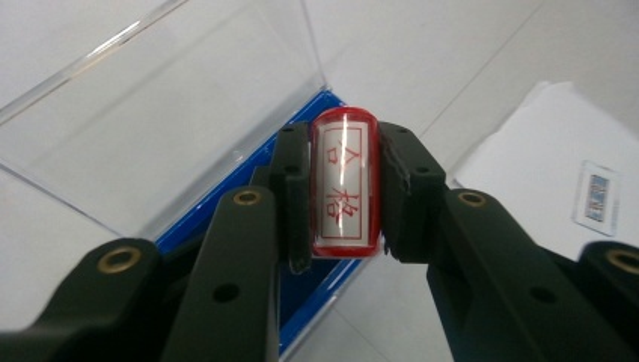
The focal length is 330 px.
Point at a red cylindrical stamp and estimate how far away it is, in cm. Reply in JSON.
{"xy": [344, 162], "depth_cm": 10.3}
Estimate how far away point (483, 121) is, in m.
0.213
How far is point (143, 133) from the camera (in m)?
0.199
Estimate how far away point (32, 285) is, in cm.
16.7
